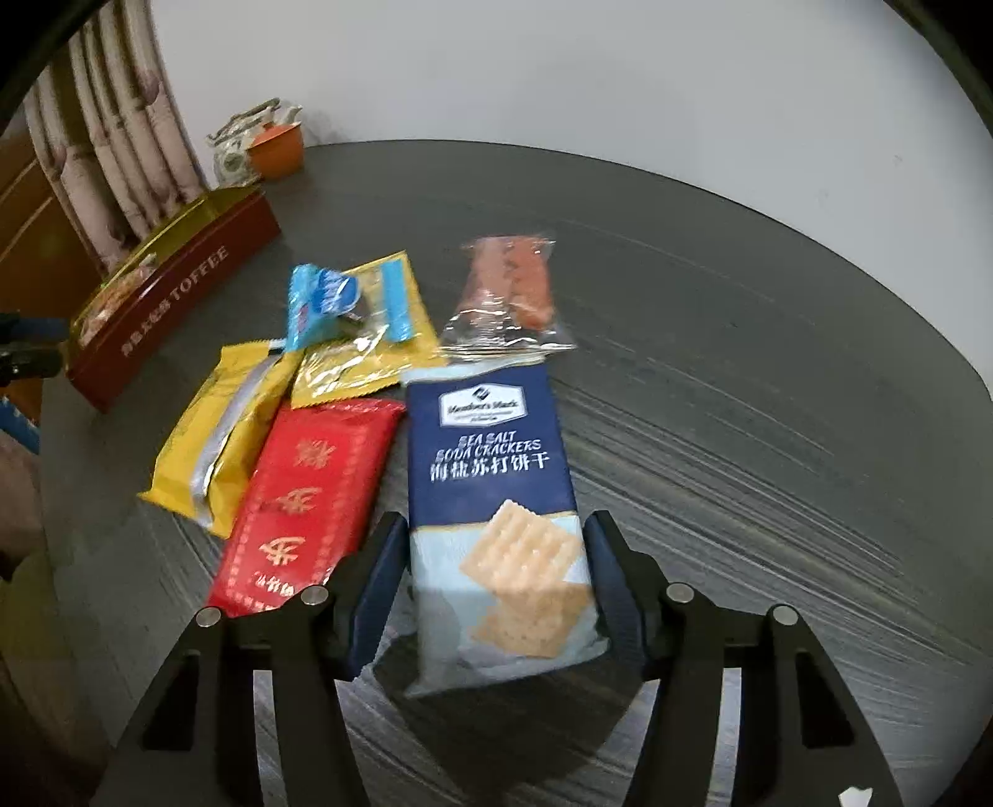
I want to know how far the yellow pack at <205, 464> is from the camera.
approx. 5.1in
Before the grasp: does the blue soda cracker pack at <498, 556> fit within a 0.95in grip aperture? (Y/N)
N
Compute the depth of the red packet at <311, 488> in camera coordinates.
approx. 5.0in
